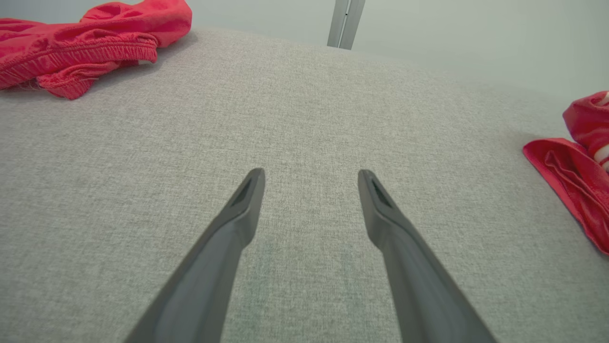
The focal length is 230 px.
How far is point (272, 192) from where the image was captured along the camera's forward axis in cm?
16.1

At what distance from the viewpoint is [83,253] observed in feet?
0.399

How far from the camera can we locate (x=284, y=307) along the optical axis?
123 millimetres

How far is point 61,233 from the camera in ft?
0.411

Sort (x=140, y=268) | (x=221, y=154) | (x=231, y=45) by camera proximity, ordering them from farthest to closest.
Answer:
(x=231, y=45) → (x=221, y=154) → (x=140, y=268)

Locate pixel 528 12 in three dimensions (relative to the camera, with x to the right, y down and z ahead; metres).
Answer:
(0.602, -0.407, 0.581)

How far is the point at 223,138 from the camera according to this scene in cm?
18.6

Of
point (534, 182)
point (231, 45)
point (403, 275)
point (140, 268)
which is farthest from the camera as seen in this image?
point (231, 45)

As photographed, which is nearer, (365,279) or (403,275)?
(403,275)

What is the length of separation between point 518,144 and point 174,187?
0.337m

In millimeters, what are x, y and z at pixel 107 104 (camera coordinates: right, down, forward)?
(-170, -52, 196)

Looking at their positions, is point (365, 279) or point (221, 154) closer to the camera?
point (365, 279)

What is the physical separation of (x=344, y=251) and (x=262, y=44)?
1.002 feet

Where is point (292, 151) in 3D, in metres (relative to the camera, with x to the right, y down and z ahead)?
(-0.009, -0.011, 0.188)

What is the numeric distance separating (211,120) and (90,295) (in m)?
0.138

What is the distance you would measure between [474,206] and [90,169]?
28.2 cm

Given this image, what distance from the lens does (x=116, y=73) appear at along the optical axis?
0.746 ft

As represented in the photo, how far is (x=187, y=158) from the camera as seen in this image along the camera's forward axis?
16.9 cm

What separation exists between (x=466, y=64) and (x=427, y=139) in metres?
0.661

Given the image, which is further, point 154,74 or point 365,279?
point 154,74

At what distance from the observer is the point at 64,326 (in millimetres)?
102

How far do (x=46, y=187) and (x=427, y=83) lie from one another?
1.321 feet

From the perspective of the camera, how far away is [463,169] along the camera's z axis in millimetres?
203
